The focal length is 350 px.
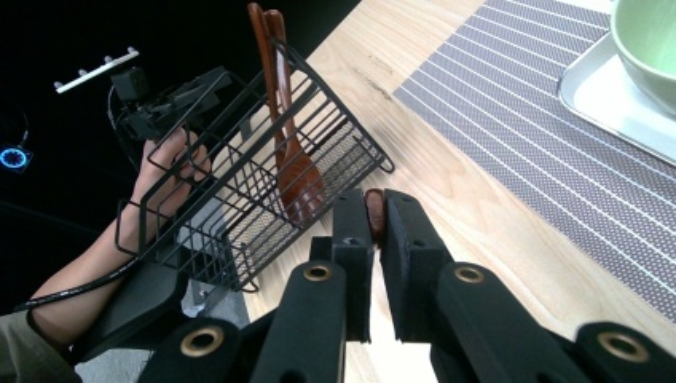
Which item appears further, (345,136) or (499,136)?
(345,136)

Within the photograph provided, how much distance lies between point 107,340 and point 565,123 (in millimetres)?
558

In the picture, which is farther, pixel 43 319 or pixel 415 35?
pixel 43 319

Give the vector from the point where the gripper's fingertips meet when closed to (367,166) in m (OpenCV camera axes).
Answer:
(0.018, -0.028, 0.199)

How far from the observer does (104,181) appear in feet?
3.85

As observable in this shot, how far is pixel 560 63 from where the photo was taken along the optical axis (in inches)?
10.95

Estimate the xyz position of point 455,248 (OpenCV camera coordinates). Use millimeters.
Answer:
(90, 44, 265)

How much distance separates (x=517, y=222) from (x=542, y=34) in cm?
17.5

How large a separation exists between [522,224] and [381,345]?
137 millimetres

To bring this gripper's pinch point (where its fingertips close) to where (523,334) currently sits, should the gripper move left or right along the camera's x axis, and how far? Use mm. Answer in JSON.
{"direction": "right", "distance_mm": 20}

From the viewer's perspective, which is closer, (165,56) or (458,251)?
(458,251)

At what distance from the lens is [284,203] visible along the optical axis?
32.4 centimetres

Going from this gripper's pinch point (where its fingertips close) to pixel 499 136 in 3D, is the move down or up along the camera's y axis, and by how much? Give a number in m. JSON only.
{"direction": "up", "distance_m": 0.051}

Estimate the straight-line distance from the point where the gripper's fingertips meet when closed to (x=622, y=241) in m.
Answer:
0.19

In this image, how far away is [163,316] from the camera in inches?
19.56

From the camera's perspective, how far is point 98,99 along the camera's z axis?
980mm

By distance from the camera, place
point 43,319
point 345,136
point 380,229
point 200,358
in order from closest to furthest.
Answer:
point 200,358
point 380,229
point 345,136
point 43,319

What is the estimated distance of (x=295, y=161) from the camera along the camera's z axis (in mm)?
311

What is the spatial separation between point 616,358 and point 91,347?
0.58m

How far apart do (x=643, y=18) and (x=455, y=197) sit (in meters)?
0.16

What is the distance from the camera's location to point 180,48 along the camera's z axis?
0.93 m

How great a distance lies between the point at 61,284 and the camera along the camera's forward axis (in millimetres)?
440

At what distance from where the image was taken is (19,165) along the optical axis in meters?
0.96

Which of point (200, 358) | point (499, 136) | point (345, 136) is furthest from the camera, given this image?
point (345, 136)

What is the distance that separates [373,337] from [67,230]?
1158mm

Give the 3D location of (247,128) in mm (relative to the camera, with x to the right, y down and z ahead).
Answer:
(-139, -97, 538)

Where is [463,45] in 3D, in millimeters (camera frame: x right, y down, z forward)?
(127, -147, 349)
